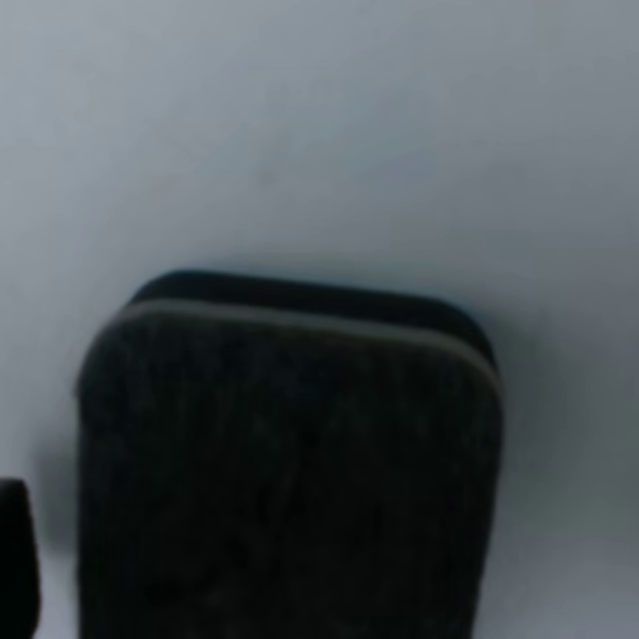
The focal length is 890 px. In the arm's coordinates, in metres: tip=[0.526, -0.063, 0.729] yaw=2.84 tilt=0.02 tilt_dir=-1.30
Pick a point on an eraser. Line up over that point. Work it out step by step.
Eraser: pixel (291, 461)
Where the gripper would land: (373, 518)
Gap right in the image ≈ -0.011 m
Gap up in the image ≈ 0.014 m
Image right, in the arm's axes = (cos(yaw), sin(yaw)) = (cos(2.84), sin(2.84)) = (-0.955, 0.297)
Image up, in the arm's axes = (-sin(yaw), cos(yaw)) = (-0.297, -0.955)
Move = gap right * image right + gap up * image up = -0.011 * (-0.955, 0.297) + 0.014 * (-0.297, -0.955) = (0.006, -0.017) m
Goal = tip + move = (0.526, -0.063) + (0.006, -0.017) = (0.532, -0.080) m
Distance to move = sqrt(0.006^2 + (-0.017)^2) = 0.018 m
Lined up already (within 0.02 m)? 0.018 < 0.02, so yes
